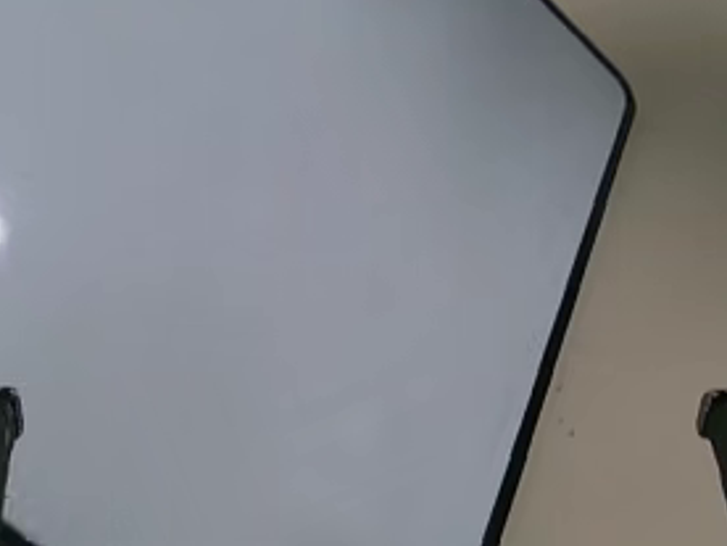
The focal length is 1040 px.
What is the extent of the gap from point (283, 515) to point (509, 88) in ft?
0.59

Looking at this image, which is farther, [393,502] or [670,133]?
[670,133]

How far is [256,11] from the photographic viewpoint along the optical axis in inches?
10.88

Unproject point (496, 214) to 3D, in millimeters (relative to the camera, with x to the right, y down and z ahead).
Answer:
(37, -16, 302)

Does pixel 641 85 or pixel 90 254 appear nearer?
pixel 90 254

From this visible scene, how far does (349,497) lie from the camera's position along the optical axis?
0.727ft

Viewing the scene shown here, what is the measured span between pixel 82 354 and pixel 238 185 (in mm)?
64

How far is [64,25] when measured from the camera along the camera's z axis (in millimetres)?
231

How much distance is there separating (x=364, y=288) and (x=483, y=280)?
4.3cm

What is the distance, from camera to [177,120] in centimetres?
24.0

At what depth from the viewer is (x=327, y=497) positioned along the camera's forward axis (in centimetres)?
21.8

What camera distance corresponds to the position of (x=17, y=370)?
0.610 ft

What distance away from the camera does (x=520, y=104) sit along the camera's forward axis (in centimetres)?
33.6

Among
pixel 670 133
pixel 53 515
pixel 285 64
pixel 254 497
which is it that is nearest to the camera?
pixel 53 515

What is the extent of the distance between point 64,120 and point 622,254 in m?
0.18

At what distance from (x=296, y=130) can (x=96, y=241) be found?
7.3cm

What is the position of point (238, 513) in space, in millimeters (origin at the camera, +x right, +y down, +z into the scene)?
(-25, 48, 203)

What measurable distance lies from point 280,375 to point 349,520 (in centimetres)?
3.4

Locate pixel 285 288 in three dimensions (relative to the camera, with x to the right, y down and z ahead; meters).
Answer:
(-0.018, 0.004, 0.238)

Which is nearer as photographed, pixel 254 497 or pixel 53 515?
pixel 53 515

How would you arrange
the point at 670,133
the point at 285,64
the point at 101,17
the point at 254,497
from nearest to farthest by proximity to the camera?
the point at 254,497 < the point at 101,17 < the point at 285,64 < the point at 670,133

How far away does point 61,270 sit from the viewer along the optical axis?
0.20 meters

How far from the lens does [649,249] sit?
1.080 feet
